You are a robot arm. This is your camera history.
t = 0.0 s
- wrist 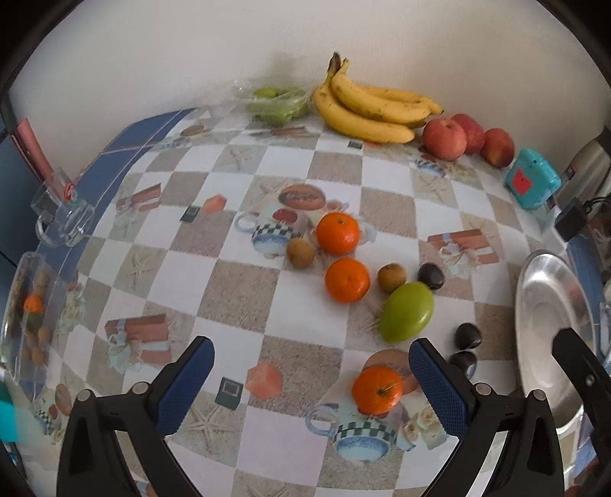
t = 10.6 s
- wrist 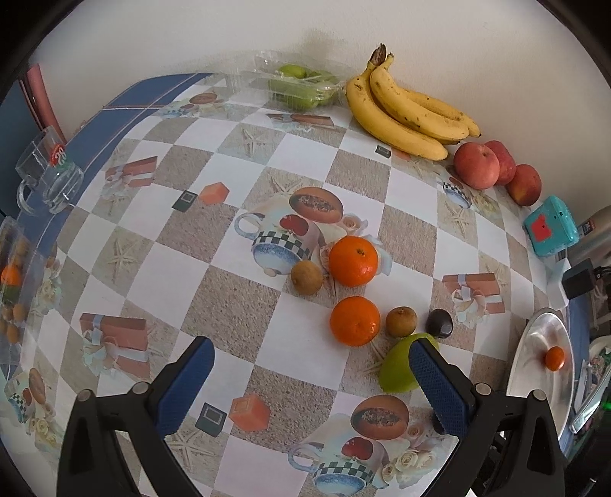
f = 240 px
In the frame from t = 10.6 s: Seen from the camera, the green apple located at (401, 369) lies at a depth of 5.7 in.
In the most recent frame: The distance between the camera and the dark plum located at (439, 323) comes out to 6.8 in.
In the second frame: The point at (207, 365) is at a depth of 3.8 in.
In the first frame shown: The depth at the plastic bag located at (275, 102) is 11.2 in.
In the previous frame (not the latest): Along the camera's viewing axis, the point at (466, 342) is 6.4 in out.
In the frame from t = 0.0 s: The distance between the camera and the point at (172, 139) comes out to 13.4 in.
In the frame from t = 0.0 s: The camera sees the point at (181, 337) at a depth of 7.2 in.
